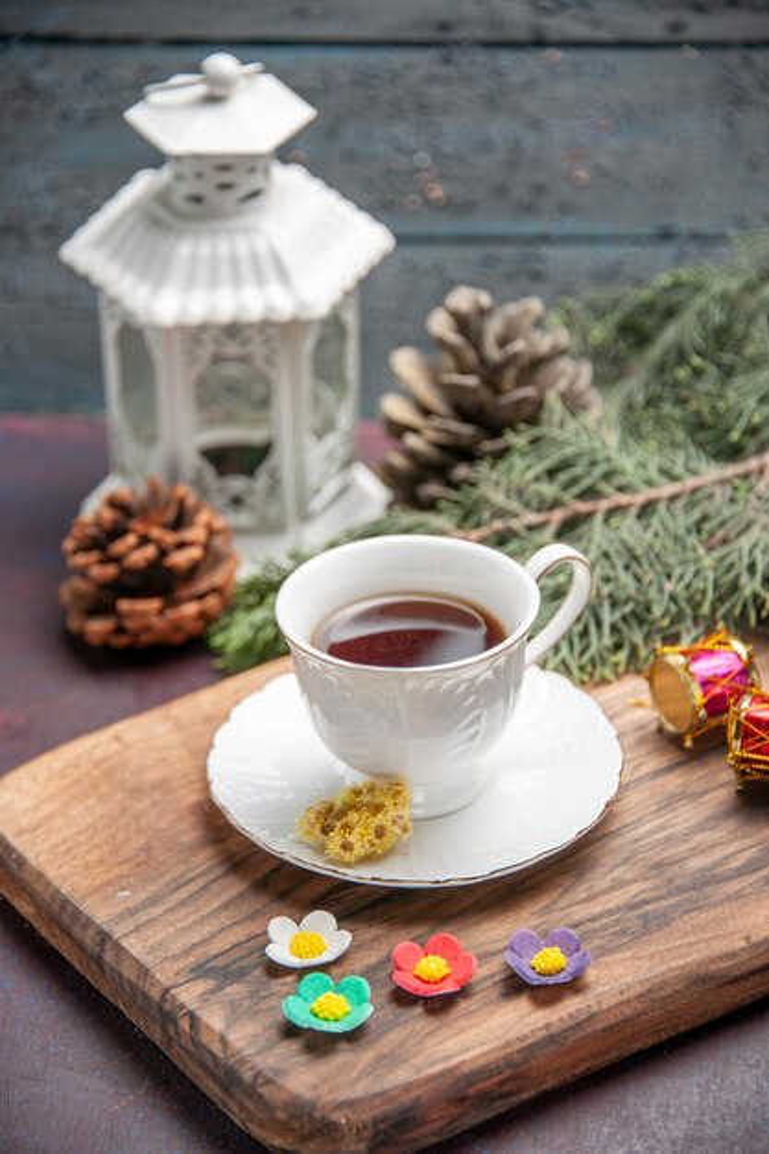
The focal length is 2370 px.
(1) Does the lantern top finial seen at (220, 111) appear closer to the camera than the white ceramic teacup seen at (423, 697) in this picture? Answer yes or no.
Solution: No.
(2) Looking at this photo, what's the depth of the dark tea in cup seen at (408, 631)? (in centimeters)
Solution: About 85.7 centimetres.
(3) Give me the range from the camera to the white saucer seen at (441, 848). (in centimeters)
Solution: About 82.2 centimetres.
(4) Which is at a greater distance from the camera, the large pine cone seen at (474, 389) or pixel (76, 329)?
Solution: Pixel (76, 329).
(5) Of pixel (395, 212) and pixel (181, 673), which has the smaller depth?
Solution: Pixel (181, 673).
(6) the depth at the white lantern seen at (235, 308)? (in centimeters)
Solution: About 98.9 centimetres.
